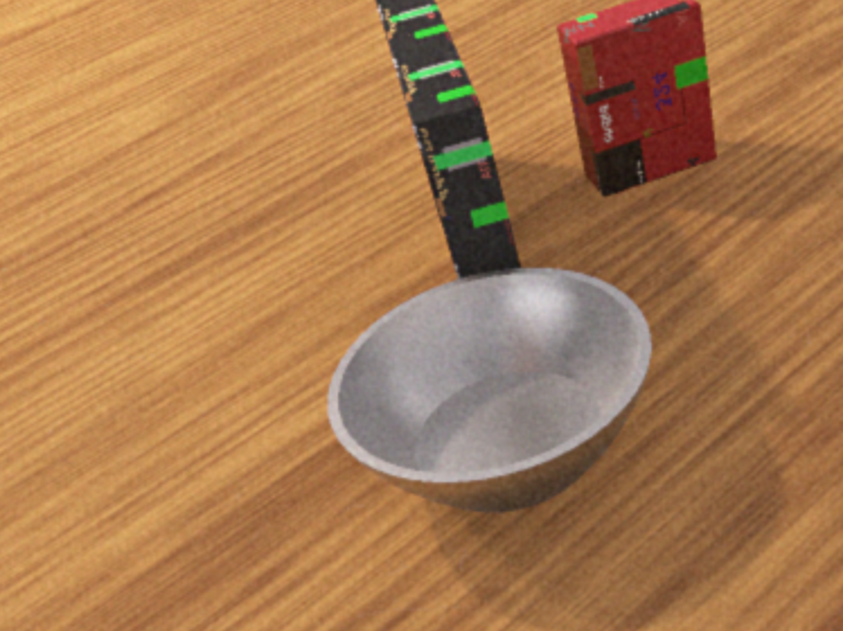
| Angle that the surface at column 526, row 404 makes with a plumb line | 90° |
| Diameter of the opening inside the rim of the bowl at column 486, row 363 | 0.081 m |
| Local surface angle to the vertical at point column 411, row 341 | 27° |
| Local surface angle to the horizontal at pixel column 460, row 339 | 58° |
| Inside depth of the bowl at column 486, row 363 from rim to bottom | 0.025 m |
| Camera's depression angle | 33° |
